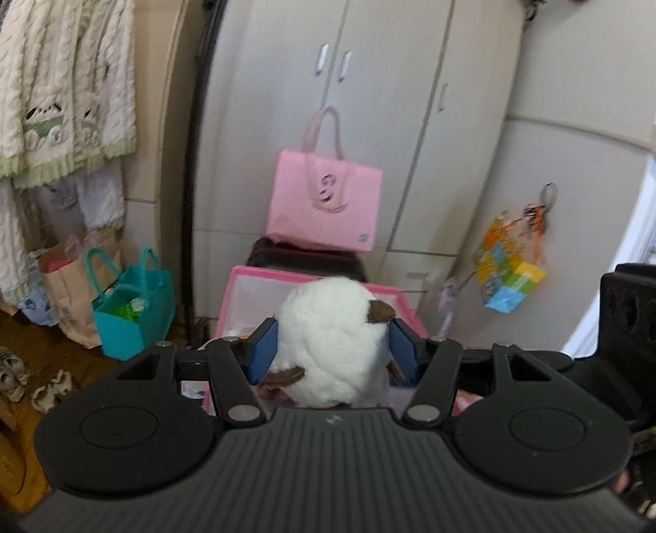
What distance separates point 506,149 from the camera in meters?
1.009

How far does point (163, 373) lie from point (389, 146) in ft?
3.226

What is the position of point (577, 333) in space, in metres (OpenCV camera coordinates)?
(0.679, 0.223, 0.620)

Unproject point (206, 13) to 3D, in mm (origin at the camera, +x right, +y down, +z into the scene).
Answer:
(-465, -889, 803)

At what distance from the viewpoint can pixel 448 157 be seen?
1.006 meters

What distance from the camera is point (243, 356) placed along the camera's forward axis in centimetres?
10.2

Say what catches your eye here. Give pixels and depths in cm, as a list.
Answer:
- pink-rimmed bin [242, 287]: 33.9 cm

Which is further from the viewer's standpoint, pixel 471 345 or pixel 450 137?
pixel 471 345

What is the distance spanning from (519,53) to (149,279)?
1.592m

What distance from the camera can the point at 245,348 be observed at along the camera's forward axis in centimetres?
10.6

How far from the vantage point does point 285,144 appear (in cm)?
87.7

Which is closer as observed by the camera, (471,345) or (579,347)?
(579,347)

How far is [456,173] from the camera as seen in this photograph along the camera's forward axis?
3.419 feet

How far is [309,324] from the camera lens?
0.139 meters

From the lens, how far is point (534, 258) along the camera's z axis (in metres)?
0.791

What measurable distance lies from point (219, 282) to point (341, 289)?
0.996 meters

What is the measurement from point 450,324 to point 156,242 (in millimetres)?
1250

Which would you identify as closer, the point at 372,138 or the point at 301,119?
the point at 301,119
